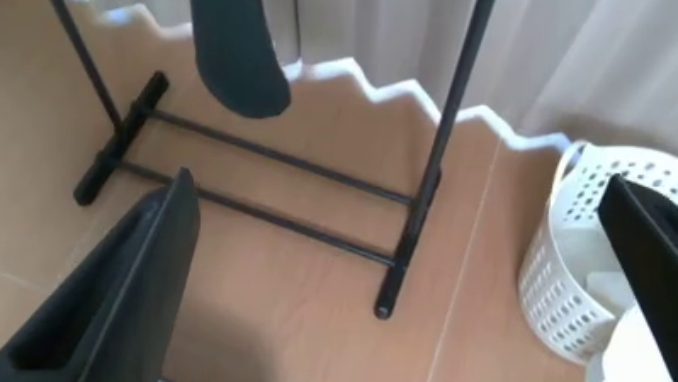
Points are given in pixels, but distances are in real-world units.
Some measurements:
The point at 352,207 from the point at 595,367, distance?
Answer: 64.0 cm
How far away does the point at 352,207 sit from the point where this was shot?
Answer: 131.6 cm
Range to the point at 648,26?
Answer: 104.4 cm
